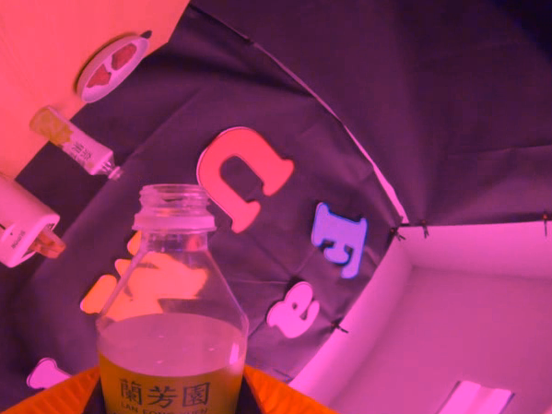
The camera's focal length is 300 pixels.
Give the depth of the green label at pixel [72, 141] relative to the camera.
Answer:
43.6 cm.
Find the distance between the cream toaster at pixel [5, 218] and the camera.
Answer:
33.7 cm.
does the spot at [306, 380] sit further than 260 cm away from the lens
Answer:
No.
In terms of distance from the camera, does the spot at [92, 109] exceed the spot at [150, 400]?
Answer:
Yes.
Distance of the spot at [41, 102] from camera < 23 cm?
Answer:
No.
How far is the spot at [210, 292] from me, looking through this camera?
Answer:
10.2 cm.
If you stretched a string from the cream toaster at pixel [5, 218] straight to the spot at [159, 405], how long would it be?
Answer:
48.2 cm.
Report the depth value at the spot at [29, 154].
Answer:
53.4 cm.
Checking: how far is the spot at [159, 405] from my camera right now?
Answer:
7.5 cm.
